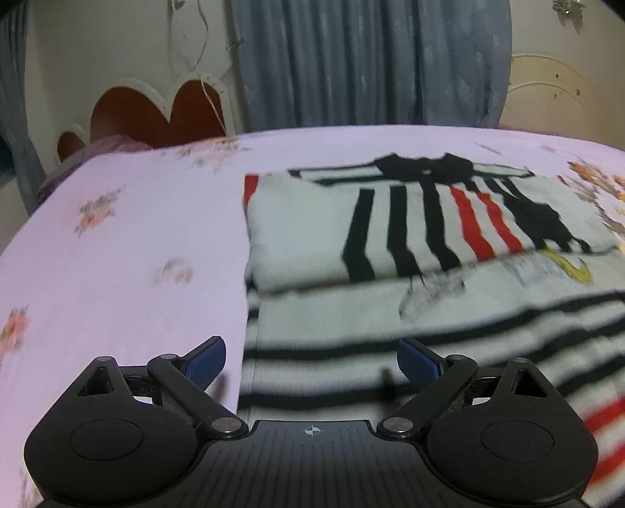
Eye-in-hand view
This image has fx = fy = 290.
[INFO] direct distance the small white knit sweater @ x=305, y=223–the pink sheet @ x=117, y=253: 8.3 inches
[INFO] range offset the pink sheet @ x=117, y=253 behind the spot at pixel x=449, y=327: 3.8 inches
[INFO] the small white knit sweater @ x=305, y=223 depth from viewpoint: 11.1 inches
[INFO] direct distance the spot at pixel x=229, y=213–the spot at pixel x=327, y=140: 10.3 inches
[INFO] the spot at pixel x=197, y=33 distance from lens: 44.7 inches
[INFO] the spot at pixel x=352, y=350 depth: 6.8 inches
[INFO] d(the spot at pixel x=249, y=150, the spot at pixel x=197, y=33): 54.6 inches
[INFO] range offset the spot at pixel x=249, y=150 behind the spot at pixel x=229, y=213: 6.3 inches
